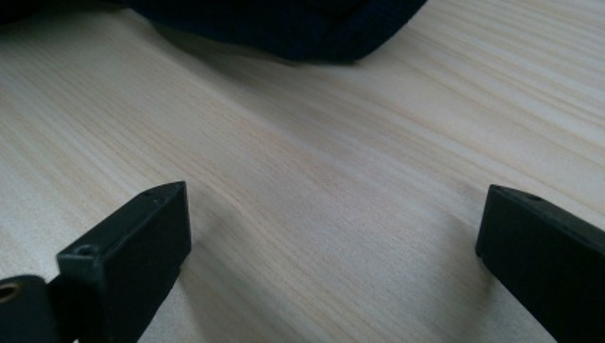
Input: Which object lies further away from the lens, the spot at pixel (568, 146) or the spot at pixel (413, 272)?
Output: the spot at pixel (568, 146)
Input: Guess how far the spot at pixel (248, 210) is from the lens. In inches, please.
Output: 4.1 inches
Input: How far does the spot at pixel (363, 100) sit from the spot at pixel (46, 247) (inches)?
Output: 4.8 inches
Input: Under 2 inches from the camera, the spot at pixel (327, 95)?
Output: no
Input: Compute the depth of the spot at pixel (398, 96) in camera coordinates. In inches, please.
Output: 5.0 inches
